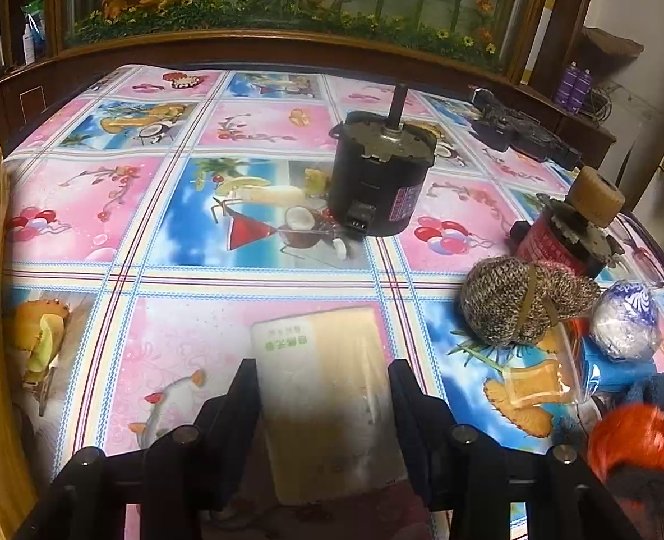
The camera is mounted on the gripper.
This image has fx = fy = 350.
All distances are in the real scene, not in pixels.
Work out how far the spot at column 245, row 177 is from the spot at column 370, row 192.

Around 10.3cm

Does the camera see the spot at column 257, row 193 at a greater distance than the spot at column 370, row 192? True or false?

True

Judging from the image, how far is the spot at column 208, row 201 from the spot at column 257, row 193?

Around 3.5cm

